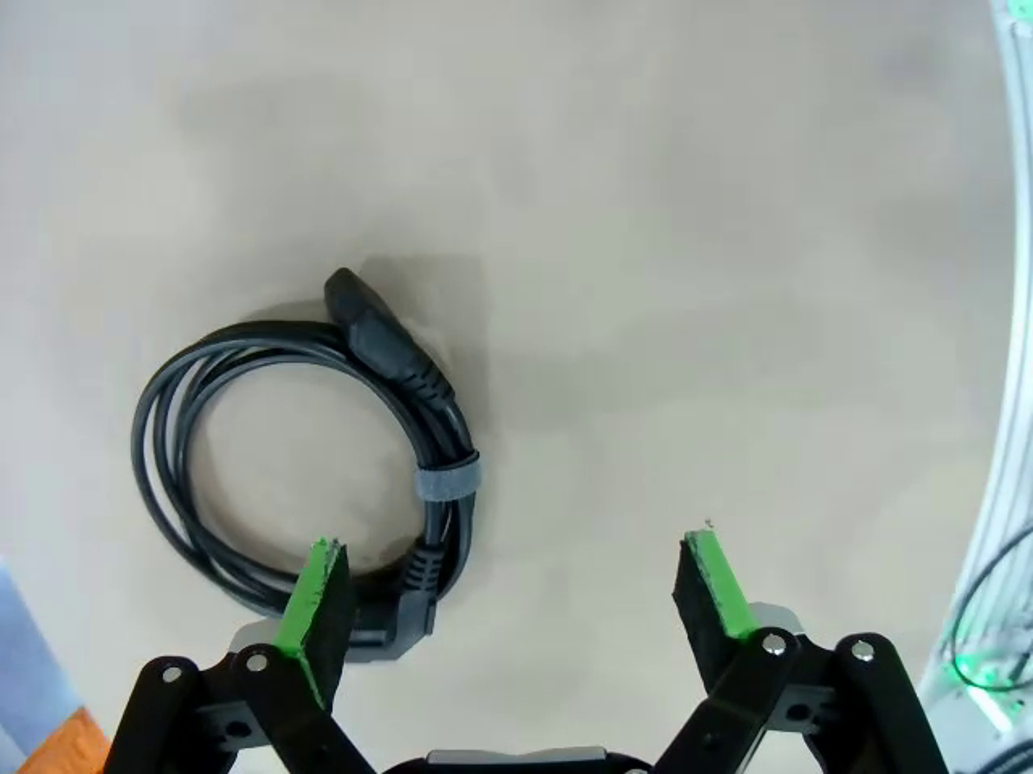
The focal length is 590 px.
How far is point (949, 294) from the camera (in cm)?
19.8
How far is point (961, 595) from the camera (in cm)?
42.4
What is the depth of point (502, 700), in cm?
27.6
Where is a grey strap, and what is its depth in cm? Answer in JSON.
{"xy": [439, 484], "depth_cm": 20.9}
